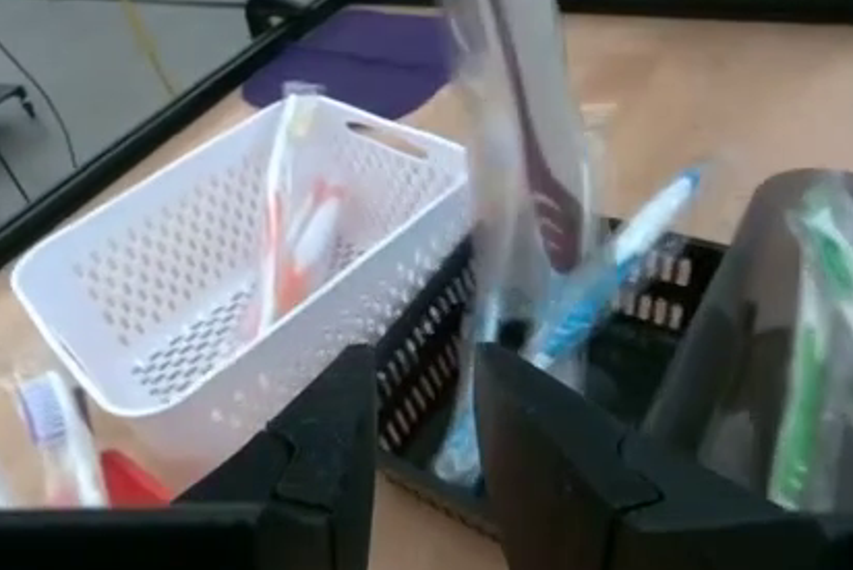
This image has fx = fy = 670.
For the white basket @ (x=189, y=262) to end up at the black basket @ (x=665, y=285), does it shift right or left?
right
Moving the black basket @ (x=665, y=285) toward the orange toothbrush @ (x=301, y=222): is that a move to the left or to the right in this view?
left
